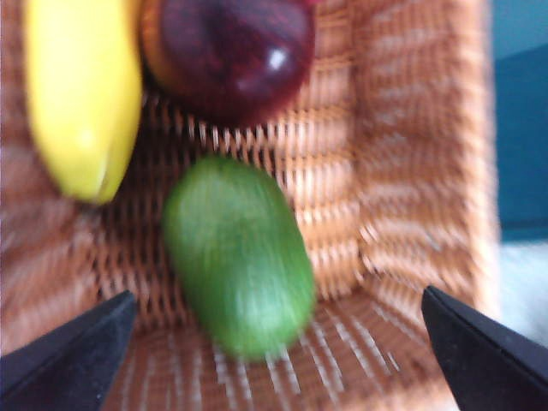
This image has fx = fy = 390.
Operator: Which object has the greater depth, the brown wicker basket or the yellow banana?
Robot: The brown wicker basket.
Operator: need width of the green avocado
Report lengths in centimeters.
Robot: Approx. 5.0 centimetres.
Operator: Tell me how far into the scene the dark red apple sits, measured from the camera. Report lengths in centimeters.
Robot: Approx. 13.0 centimetres.
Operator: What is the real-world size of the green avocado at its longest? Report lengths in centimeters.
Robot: Approx. 8.2 centimetres.
